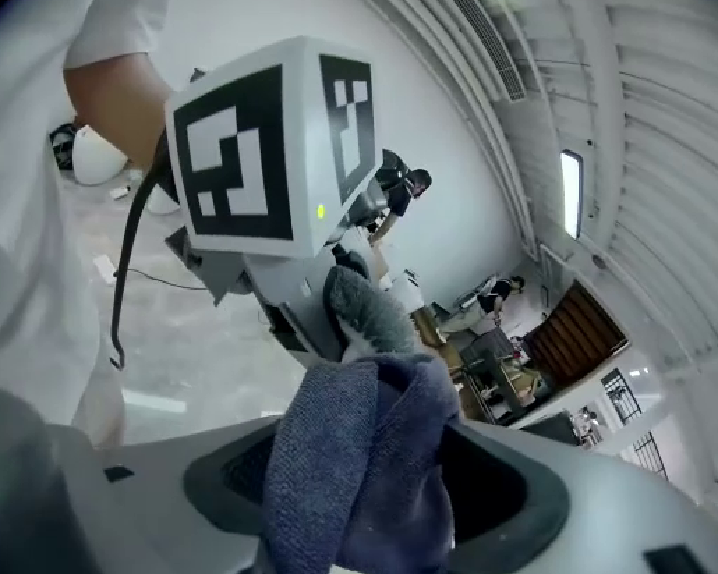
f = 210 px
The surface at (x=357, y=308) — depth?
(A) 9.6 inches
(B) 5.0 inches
(B) 5.0 inches
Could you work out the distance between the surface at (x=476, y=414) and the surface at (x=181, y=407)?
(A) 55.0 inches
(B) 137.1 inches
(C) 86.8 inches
(B) 137.1 inches
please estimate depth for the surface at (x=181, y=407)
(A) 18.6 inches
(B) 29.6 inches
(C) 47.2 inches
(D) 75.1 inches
(B) 29.6 inches
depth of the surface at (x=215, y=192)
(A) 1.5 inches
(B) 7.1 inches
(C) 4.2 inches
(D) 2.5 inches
(D) 2.5 inches
